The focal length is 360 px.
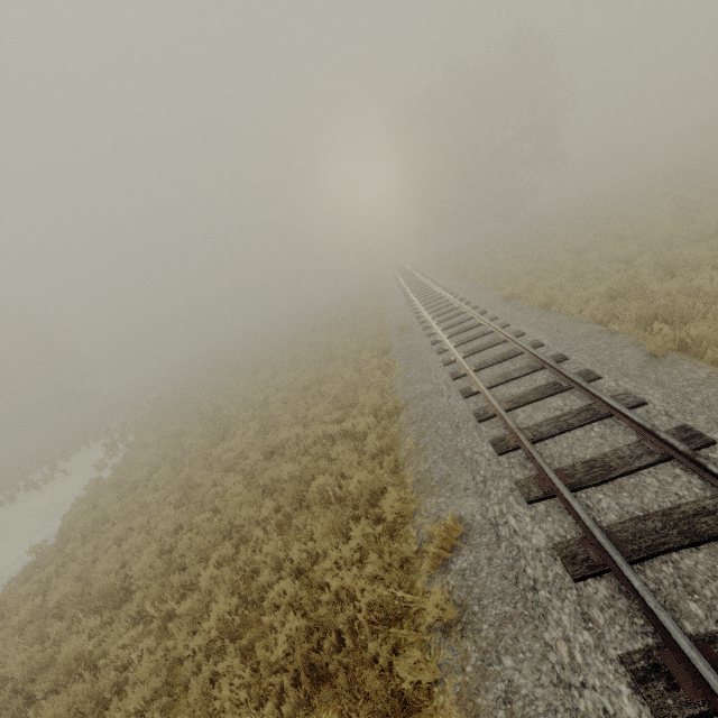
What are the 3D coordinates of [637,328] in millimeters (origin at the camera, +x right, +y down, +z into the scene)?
(7062, -781, 9094)

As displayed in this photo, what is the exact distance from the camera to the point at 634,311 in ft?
30.5

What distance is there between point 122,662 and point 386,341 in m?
13.0

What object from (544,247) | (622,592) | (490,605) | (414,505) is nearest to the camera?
(622,592)

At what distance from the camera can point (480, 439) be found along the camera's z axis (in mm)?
6871

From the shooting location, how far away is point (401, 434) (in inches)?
361

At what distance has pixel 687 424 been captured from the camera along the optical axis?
16.6 feet

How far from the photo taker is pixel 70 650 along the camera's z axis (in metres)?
6.41

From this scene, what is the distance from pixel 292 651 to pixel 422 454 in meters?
3.99

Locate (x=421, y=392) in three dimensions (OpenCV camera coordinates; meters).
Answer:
(1.79, 0.95, 10.33)

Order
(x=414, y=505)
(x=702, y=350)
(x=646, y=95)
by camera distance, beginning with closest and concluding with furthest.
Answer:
(x=414, y=505)
(x=702, y=350)
(x=646, y=95)

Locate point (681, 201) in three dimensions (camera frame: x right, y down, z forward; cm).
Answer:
(1553, -759, 1728)

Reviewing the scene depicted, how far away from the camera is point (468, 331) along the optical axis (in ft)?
42.4

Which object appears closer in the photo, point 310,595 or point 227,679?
point 227,679

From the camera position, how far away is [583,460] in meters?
5.27

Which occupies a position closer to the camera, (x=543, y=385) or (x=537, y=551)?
(x=537, y=551)

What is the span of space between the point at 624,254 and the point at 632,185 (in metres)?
20.3

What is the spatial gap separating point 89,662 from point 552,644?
804cm

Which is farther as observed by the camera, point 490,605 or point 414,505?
point 414,505

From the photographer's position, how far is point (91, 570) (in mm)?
9359
